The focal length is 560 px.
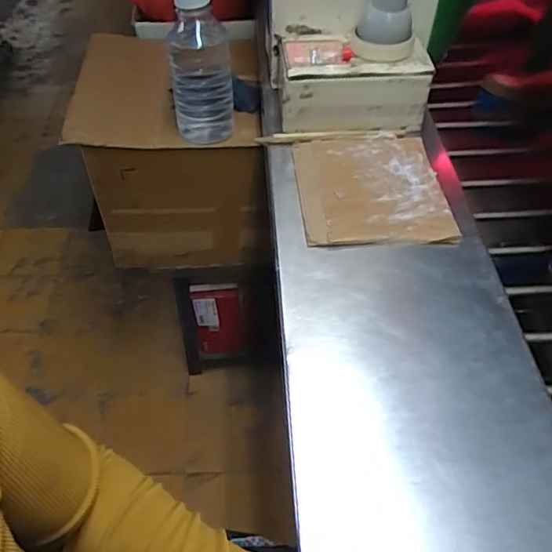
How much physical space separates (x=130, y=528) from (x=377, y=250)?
1.293 feet

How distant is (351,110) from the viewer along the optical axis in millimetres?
758

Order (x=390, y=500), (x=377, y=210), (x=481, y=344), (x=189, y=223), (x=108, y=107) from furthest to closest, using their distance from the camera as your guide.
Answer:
(x=189, y=223), (x=108, y=107), (x=377, y=210), (x=481, y=344), (x=390, y=500)

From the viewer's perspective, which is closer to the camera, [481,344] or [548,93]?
[481,344]

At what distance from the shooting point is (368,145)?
760 mm

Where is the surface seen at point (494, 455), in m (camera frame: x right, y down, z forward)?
(0.181, 0.149, 0.468)

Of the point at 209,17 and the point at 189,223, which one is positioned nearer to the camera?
the point at 209,17

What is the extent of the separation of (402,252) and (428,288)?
0.193 ft

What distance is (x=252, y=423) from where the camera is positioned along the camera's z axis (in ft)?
4.36

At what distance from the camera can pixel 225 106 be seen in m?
0.89

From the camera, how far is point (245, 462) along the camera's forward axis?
1.27 m

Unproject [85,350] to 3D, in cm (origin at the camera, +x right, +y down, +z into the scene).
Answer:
(-51.8, 20.2, 150.4)

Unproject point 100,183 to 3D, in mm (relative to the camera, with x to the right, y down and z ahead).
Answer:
(-306, -161, 967)

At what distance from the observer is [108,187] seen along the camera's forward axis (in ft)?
3.19

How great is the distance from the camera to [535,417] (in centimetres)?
49.6

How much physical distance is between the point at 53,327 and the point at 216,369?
513 millimetres

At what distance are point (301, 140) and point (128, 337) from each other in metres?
0.94

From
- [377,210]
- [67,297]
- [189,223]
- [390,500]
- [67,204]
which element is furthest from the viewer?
[67,204]

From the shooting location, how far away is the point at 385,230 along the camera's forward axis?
0.65 meters

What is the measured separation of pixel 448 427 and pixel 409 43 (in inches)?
20.14

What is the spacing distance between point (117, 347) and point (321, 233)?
101.7 centimetres

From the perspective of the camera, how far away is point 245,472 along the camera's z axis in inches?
49.44

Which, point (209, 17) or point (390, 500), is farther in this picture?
point (209, 17)
